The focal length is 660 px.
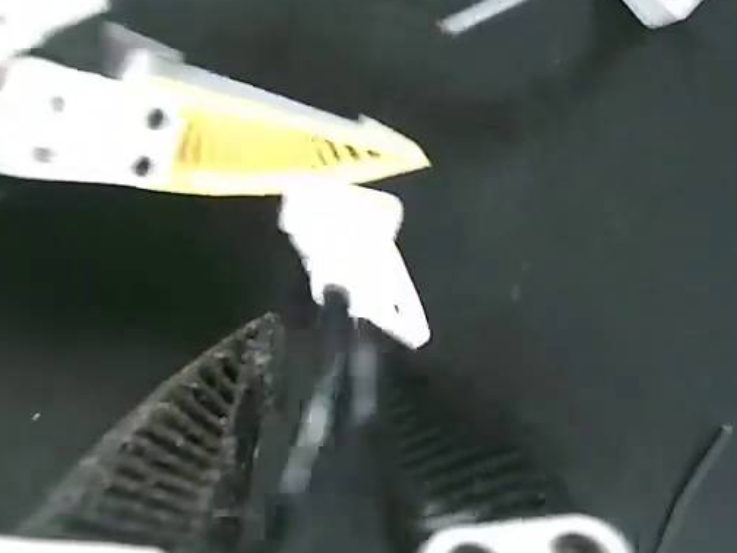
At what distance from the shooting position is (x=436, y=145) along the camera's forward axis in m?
0.242

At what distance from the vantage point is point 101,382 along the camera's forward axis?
226 mm

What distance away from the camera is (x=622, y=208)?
26.6 centimetres

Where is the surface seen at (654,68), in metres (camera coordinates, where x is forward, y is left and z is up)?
(0.256, -0.110, 0.080)

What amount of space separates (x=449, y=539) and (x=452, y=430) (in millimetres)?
24

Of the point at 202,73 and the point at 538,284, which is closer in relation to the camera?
the point at 202,73

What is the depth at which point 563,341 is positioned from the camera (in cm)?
27.2

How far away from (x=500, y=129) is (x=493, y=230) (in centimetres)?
3.8

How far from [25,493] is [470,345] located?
16.6 cm

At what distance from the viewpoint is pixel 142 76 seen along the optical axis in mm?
123

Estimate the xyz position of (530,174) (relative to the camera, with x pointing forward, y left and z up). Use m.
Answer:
(0.254, -0.062, 0.039)

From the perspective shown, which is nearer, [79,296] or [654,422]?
[79,296]

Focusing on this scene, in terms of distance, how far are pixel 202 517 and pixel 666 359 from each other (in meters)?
0.248

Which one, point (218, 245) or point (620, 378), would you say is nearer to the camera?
point (218, 245)

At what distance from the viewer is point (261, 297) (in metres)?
0.235

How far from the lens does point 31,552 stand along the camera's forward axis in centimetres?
7.1

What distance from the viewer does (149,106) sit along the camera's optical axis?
0.391 feet

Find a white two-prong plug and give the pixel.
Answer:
(354,256)
